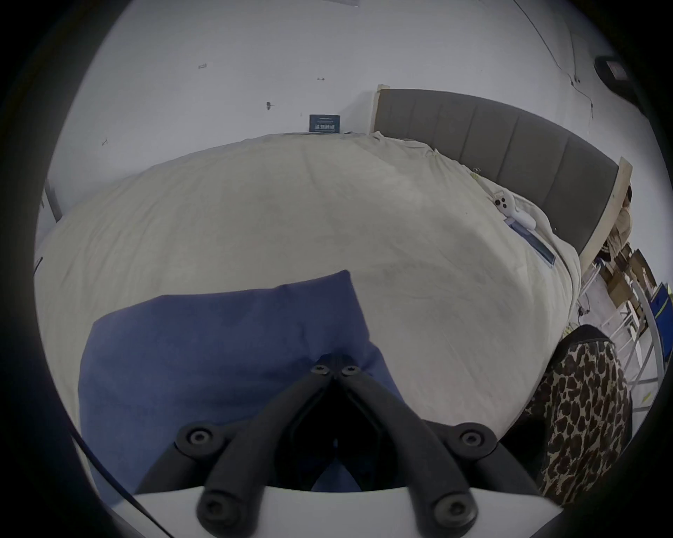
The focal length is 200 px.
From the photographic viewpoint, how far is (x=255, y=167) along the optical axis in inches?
15.31

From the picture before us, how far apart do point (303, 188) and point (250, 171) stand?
0.525ft

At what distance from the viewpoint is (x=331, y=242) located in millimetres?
223

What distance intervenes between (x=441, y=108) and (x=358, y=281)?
78.9 cm

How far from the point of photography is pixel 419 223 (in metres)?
0.27

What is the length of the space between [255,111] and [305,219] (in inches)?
38.10

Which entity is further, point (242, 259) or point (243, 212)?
point (243, 212)

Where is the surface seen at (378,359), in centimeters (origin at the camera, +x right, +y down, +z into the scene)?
(2.8, 6.1, 12.5)

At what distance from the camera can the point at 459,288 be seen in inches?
7.51

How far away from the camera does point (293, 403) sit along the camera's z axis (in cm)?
6.4

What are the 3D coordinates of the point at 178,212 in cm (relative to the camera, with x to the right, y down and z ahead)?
(-26.0, -9.4, 24.8)

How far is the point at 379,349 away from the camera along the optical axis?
13.3 cm

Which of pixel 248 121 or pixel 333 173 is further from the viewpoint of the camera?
pixel 248 121

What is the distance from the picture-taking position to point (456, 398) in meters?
0.12

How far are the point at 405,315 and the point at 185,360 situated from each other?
0.605 feet

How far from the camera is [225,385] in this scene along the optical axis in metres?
0.11

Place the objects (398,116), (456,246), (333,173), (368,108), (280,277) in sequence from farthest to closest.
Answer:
1. (368,108)
2. (398,116)
3. (333,173)
4. (456,246)
5. (280,277)

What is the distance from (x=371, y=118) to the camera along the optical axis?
38.11 inches

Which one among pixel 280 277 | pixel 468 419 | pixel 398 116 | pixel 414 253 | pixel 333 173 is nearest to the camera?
pixel 468 419

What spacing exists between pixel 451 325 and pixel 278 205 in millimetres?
266

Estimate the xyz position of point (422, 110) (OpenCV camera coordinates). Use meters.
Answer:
(0.352, -0.659, 0.595)

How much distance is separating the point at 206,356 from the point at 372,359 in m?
0.12

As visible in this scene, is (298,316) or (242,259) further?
(242,259)
